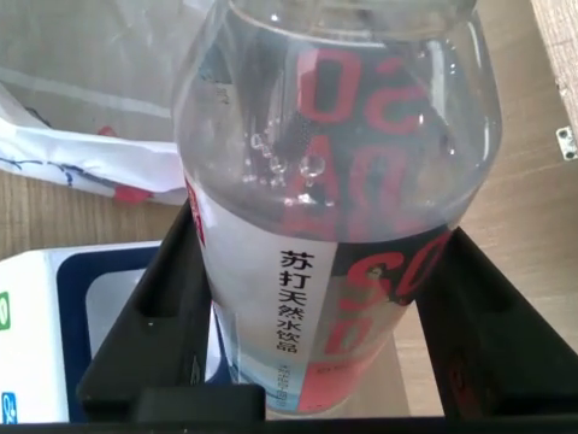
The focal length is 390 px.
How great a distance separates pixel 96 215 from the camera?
0.835 ft

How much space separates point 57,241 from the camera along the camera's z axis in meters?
0.233

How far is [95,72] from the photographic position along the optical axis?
278mm

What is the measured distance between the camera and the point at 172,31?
12.96 inches

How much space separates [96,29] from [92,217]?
14.5 centimetres

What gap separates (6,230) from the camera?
0.215 m

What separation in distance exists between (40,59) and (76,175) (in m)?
0.094

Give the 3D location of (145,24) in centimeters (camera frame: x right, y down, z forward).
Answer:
(-11.7, -15.7, 31.3)

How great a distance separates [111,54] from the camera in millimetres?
289

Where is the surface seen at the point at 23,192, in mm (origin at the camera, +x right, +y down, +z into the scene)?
(-158, -15, 225)

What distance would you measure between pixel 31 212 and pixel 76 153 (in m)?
0.062

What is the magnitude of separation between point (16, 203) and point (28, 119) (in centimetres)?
5.8

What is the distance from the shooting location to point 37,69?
248mm

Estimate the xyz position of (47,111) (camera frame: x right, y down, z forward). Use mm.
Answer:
(-156, -68, 246)

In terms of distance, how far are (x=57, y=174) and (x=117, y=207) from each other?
2.02 inches

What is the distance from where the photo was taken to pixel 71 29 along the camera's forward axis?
27.1 centimetres

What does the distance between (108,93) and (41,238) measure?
0.384ft

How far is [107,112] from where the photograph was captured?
277 millimetres
